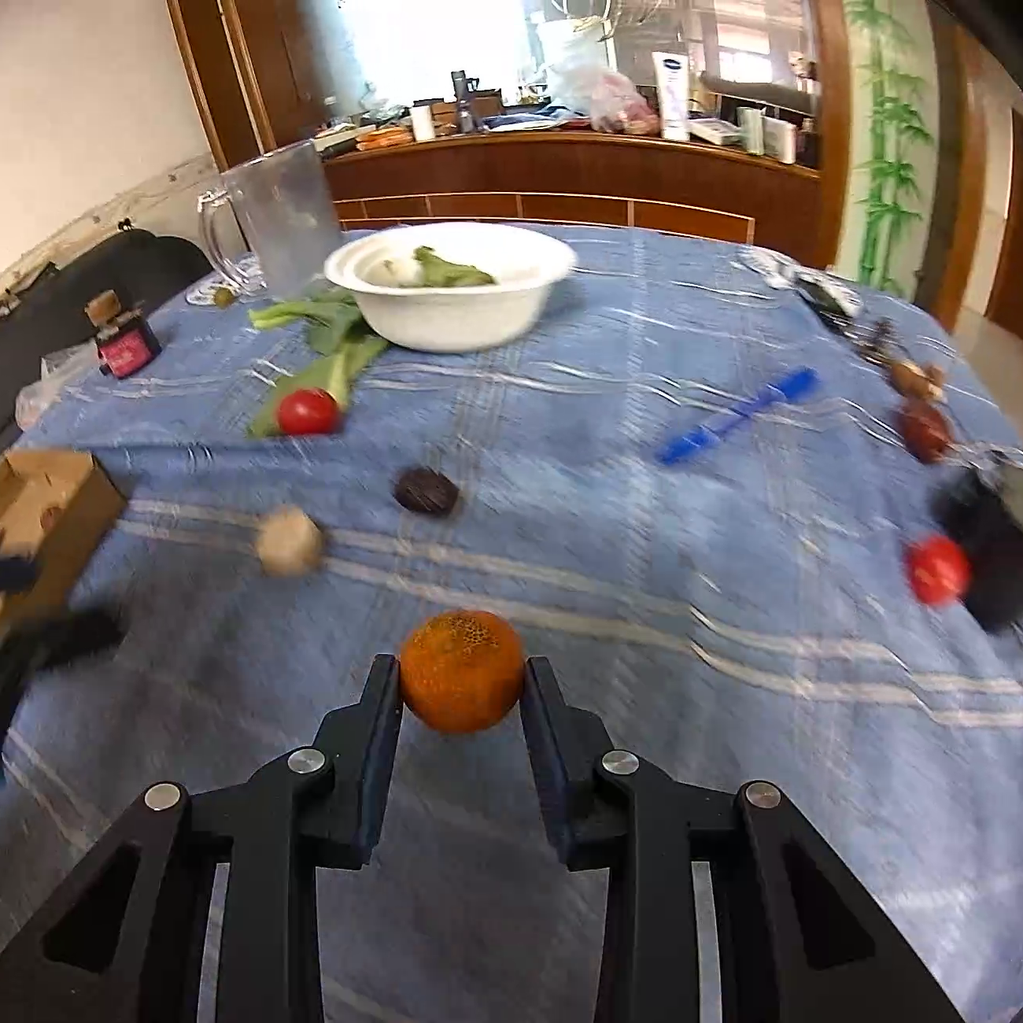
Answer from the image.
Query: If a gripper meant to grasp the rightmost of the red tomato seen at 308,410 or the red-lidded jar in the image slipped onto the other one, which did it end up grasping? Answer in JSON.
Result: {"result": "the red-lidded jar"}
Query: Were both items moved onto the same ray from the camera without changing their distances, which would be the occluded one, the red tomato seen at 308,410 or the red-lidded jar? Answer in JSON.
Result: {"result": "the red-lidded jar"}
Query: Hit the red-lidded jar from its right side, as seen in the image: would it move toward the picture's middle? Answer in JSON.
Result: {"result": "no"}
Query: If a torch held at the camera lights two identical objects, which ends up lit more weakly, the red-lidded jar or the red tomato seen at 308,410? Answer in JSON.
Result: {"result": "the red-lidded jar"}
